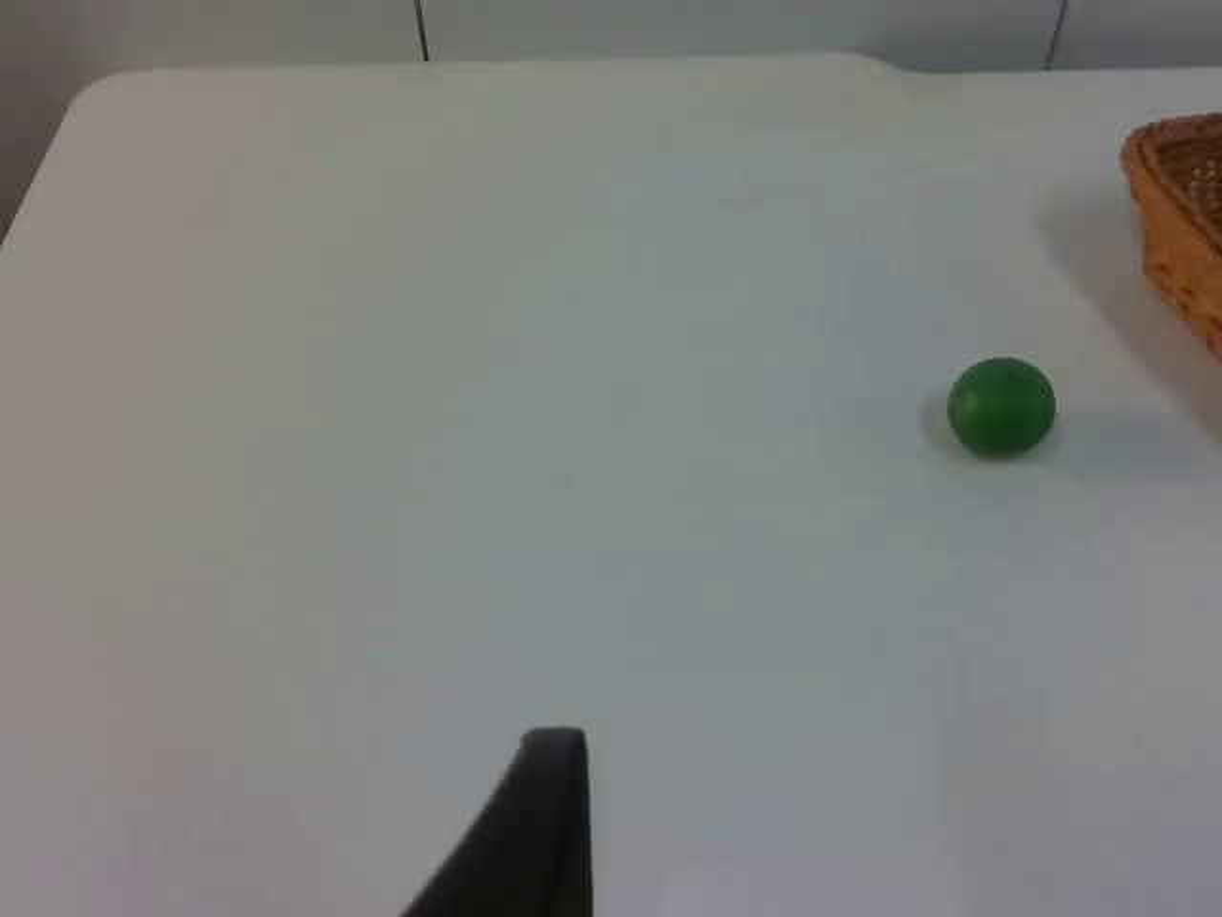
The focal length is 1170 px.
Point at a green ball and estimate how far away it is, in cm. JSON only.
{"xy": [1001, 409], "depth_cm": 49.9}
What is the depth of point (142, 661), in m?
0.439
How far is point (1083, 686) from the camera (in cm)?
43.9
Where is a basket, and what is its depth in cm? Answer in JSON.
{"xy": [1180, 209], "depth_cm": 53.1}
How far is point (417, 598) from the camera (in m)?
0.459
